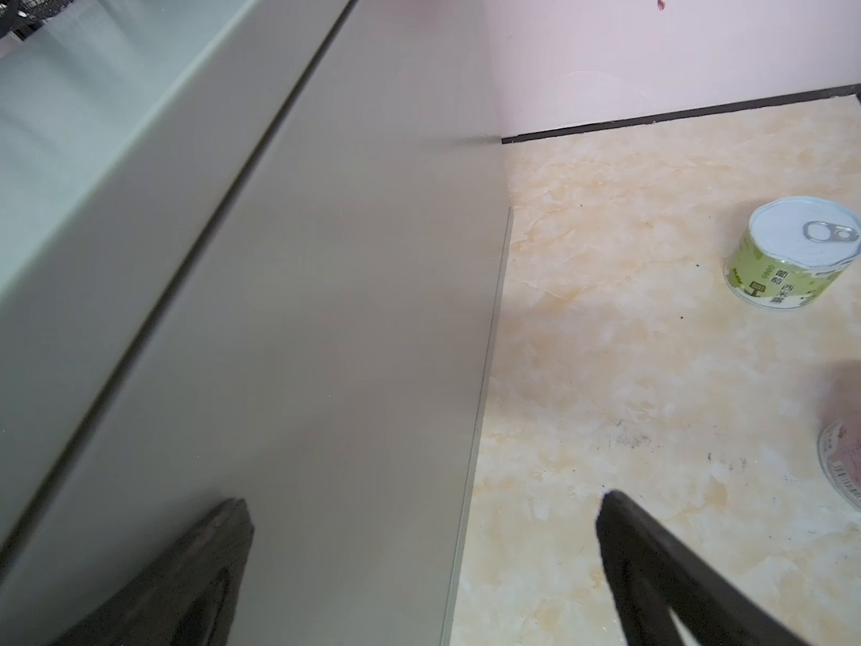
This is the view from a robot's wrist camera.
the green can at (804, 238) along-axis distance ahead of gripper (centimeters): 23.0
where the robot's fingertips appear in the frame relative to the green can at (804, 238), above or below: below
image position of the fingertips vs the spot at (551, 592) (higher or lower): higher
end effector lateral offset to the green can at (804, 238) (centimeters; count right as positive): +32.6
